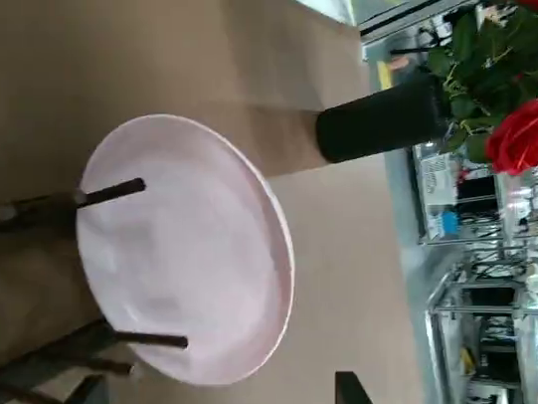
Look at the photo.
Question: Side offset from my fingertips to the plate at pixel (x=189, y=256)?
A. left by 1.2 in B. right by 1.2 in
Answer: A.

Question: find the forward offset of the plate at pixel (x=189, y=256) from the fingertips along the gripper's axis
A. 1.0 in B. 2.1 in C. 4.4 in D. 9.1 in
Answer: C.

